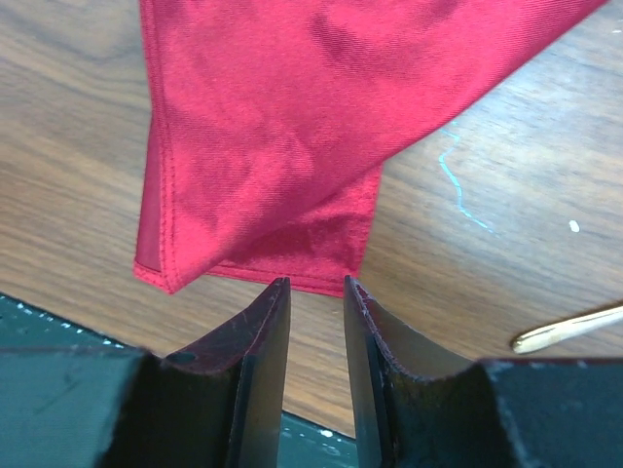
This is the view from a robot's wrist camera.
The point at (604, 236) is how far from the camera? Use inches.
6.7

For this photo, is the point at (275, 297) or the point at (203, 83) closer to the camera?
point at (275, 297)

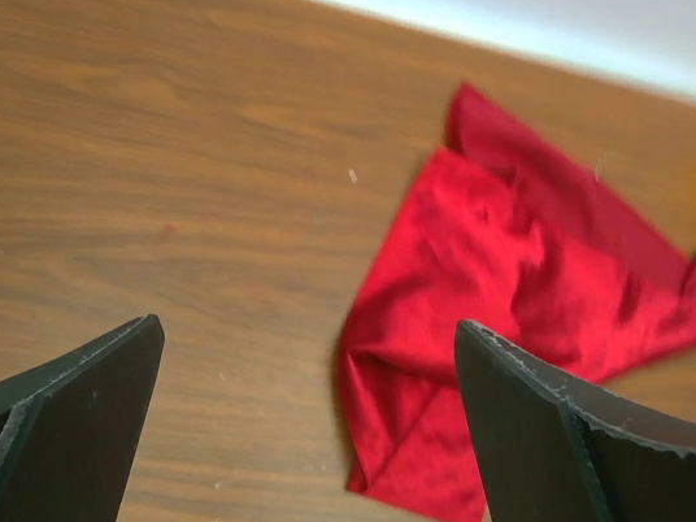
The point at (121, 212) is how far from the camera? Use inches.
16.0

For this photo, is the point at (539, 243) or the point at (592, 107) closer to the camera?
point at (539, 243)

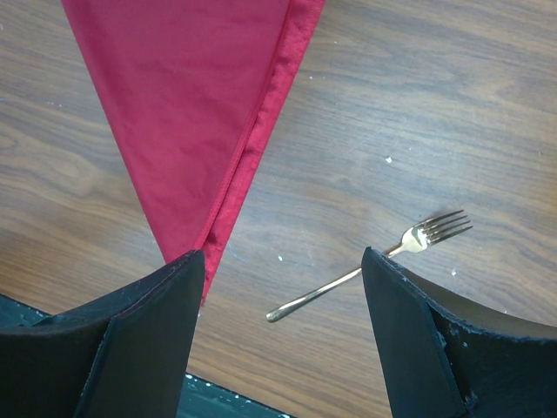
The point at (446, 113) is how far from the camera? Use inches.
11.9

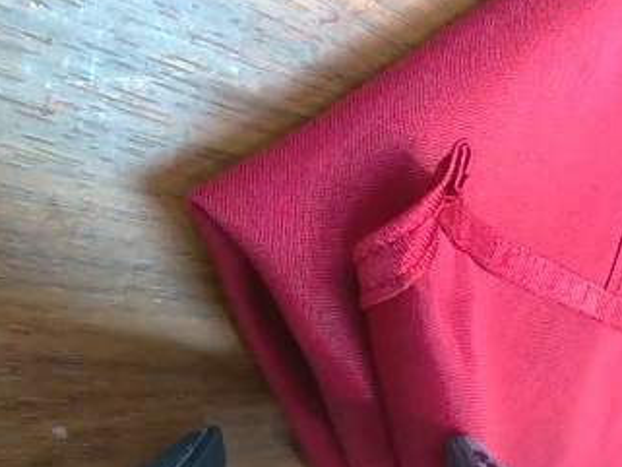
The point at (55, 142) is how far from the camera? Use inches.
5.0

